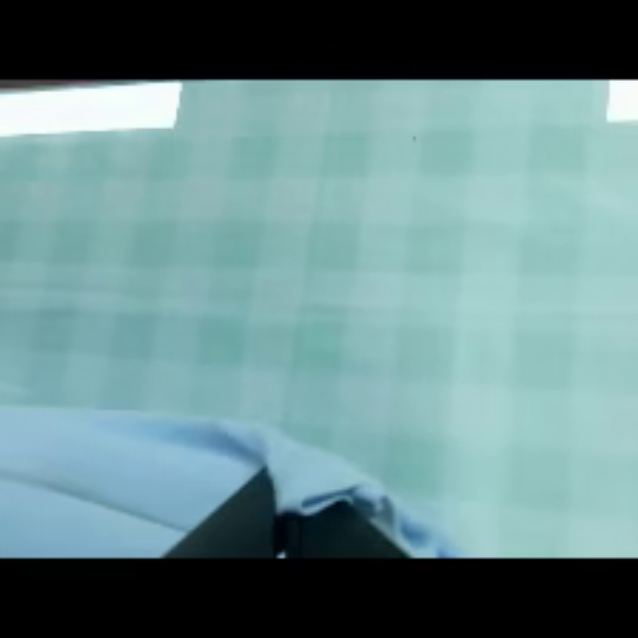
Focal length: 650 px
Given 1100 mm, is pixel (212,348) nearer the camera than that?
yes
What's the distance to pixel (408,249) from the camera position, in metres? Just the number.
0.494
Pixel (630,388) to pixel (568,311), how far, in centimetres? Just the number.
6.4
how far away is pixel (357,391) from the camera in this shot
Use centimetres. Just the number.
48.1
